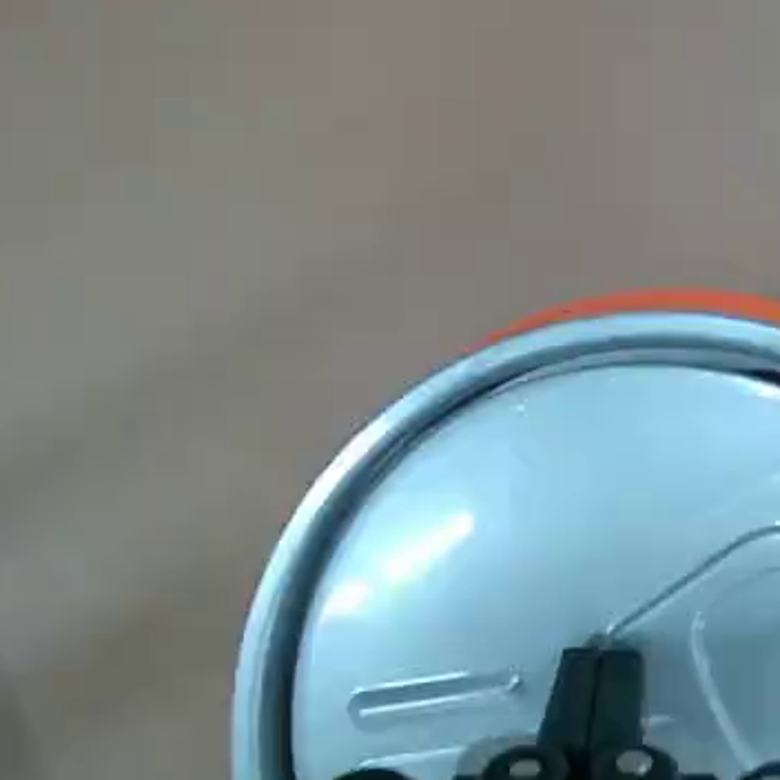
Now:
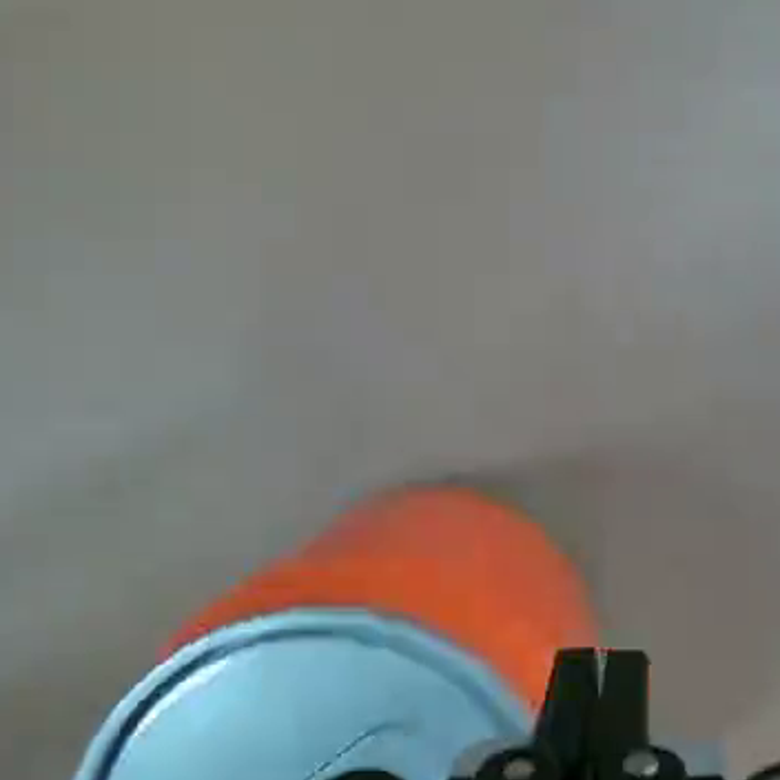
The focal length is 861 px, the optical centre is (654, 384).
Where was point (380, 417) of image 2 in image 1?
[645, 219]
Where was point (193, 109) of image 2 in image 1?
out of view
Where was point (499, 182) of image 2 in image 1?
out of view
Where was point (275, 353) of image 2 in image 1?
[509, 137]
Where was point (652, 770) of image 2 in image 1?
on the gripper
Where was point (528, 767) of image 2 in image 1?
on the gripper
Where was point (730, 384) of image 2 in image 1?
out of view
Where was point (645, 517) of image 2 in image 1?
out of view
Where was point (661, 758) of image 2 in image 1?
on the gripper
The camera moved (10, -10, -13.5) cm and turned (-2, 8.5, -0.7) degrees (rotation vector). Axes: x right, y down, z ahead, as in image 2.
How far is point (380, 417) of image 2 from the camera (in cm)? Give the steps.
In image 1: (645, 219)
Lens distortion: small
With the camera's turn undone = (645, 219) rotated by (2, -8.5, 0.7) degrees = (518, 184)
Parallax in y = 184 - 417 = -233 px
Pixels from centre = 184 - 384 = -200 px
Depth = (focal length · move down - pixels from centre · move ahead) / parallax = (861 · (-10) - (-200) · (-13.5)) / (-233) = (-8610 - 2700) / (-233) = -11310 / (-233) = 48.5 cm
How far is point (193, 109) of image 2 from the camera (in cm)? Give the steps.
In image 1: out of view, so can't triangulate
Depth ≈ 47.4 cm
